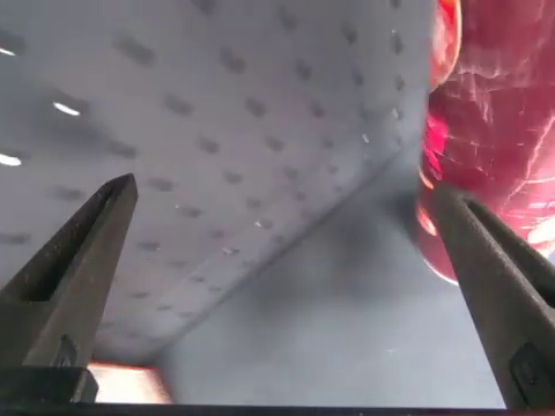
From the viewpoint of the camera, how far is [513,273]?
0.09m

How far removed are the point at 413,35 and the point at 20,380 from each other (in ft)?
0.67

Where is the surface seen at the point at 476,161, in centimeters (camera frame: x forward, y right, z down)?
(11.4, 5.8, -1.4)

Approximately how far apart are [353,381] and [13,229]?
178 millimetres

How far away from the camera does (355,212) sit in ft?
0.82

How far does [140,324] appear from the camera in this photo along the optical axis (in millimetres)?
210

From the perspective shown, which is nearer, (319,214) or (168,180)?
(168,180)

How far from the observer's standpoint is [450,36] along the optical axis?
9.0 centimetres

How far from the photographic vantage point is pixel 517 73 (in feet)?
0.29

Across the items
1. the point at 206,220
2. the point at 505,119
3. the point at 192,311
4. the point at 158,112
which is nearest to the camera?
the point at 505,119

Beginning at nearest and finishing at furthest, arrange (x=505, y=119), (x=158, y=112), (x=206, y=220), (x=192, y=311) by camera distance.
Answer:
(x=505, y=119) < (x=158, y=112) < (x=206, y=220) < (x=192, y=311)

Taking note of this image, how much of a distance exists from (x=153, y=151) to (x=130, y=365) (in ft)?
0.49

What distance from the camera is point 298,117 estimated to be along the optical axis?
18.0 centimetres

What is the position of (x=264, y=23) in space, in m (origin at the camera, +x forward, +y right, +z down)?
(0.140, -0.005, -0.068)

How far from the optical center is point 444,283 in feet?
0.71

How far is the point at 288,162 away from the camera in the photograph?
0.640 ft

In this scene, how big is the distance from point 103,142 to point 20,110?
0.03 meters

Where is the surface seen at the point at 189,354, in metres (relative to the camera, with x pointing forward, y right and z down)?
(0.236, -0.056, 0.093)

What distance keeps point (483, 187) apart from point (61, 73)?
0.438 ft

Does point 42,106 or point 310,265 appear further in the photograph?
point 310,265

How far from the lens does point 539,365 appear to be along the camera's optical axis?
3.09 inches

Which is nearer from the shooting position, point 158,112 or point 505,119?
point 505,119

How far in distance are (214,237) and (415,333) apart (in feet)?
0.40
